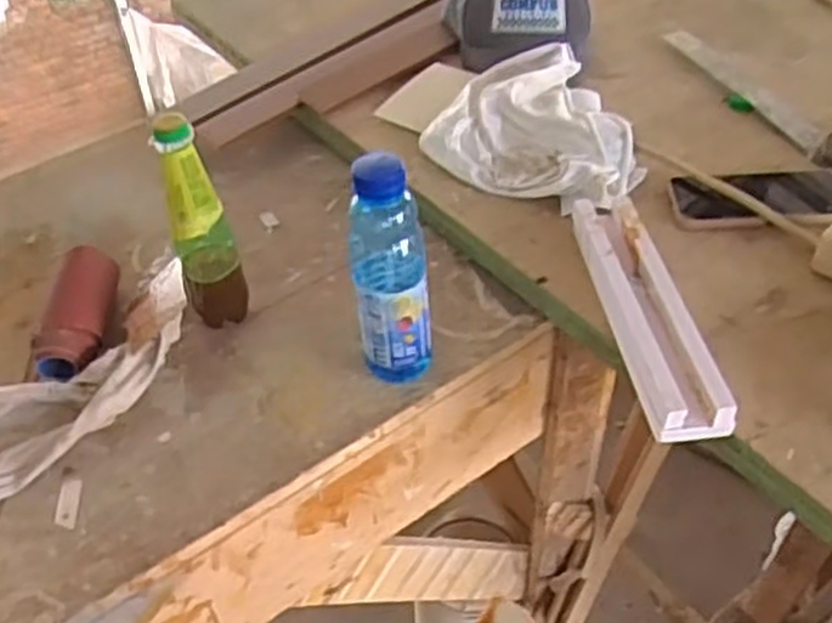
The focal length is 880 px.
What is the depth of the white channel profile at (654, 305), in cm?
76.3
